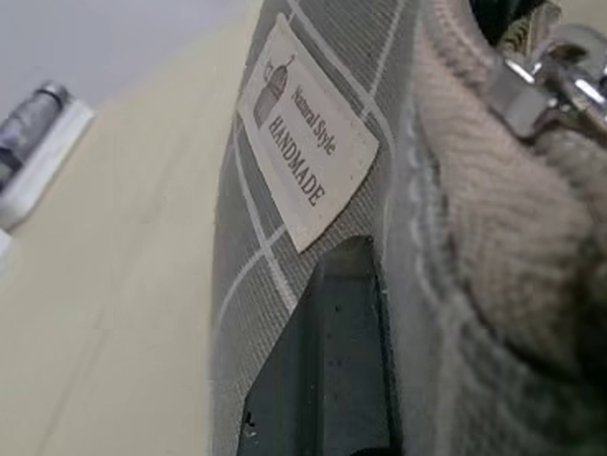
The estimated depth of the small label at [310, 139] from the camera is 12.6 centimetres.
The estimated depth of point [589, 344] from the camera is 5.2 centimetres.
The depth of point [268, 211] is 13.6 centimetres.
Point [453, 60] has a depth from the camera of 6.8 centimetres.
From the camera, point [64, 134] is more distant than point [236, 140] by 53.9 centimetres.
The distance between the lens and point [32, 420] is 33.4 centimetres.
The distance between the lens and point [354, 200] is 10.8 centimetres.
